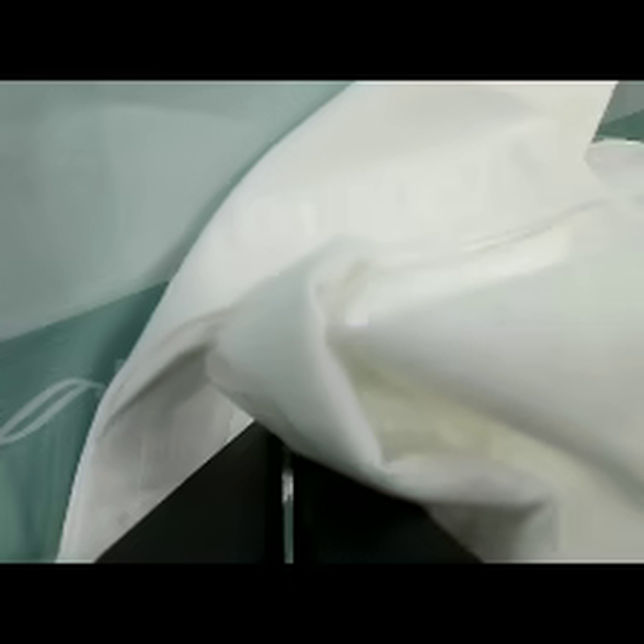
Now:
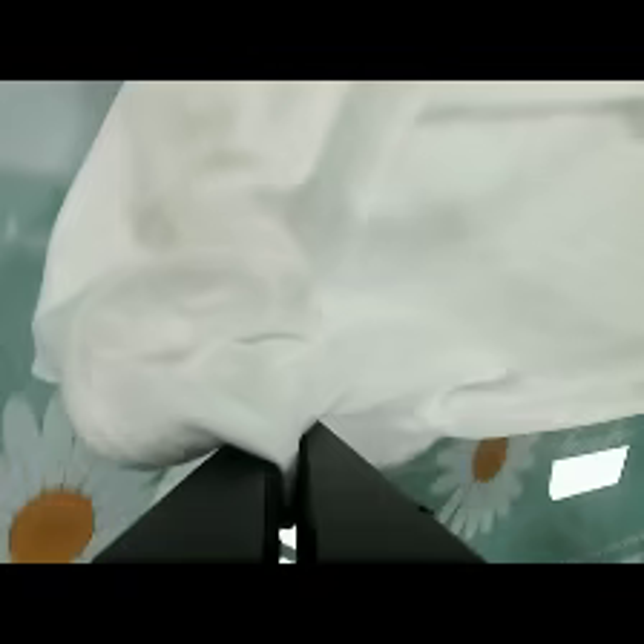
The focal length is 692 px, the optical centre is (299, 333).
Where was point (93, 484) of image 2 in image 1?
out of view
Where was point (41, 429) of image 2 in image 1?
out of view
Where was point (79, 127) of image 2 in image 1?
out of view
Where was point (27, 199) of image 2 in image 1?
out of view
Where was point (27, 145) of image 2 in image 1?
out of view
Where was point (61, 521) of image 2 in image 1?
out of view
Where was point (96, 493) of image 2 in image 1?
out of view
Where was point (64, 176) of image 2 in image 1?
out of view
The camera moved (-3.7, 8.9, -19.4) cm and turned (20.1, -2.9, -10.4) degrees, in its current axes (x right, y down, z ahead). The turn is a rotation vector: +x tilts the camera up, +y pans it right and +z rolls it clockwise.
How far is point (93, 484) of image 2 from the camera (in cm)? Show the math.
Match in image 1: out of view, so can't triangulate
Estimated depth ≈ 31.5 cm
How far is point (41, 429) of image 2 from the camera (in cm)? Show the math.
Match in image 1: out of view, so can't triangulate
Estimated depth ≈ 29.2 cm
